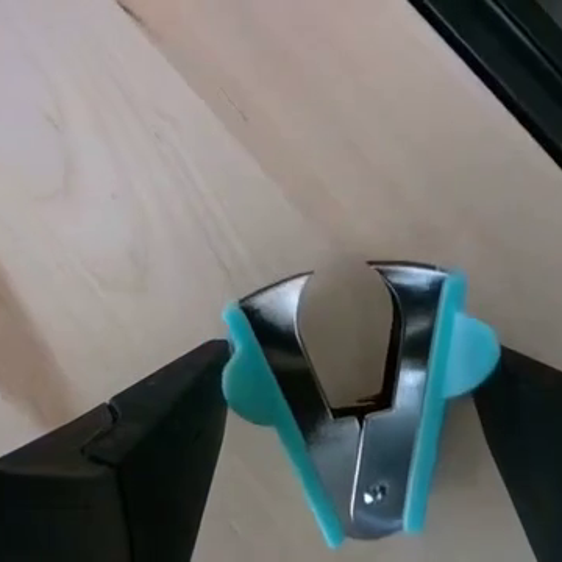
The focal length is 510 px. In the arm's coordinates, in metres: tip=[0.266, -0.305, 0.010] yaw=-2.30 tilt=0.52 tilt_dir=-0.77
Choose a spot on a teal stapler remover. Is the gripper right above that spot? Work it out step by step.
Teal stapler remover: at (352, 412)
Spot straight below the gripper: (351, 373)
Offset right in the picture ≈ -0.001 m
Offset up in the picture ≈ -0.008 m
Picture right, in the arm's axes = (cos(yaw), sin(yaw)) = (cos(-2.30), sin(-2.30)) = (-0.666, -0.746)
Picture up, in the arm's axes = (-sin(yaw), cos(yaw)) = (0.746, -0.666)
Move = offset right × picture right + offset up × picture up = -0.001 × (-0.666, -0.746) + (-0.008) × (0.746, -0.666) = (-0.005, 0.006) m
Target = tip + move = (0.266, -0.305) + (-0.005, 0.006) = (0.261, -0.299) m
Length of the move = √((-0.005)² + 0.006²) = 0.008 m
Lined up (within 0.02 m)? 0.008 < 0.02, so yes
